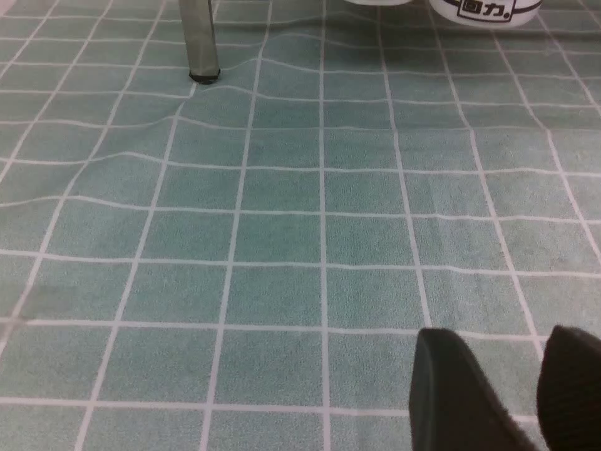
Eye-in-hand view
What is the distance between the camera and the point at (223, 267), in m?
0.288
farther from camera: the point at (2, 413) or the point at (326, 143)?
point at (326, 143)
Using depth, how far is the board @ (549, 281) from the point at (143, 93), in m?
Not in the image.
Order the point at (599, 171) and the shelf leg by distance to the camera: which is closest?
point at (599, 171)
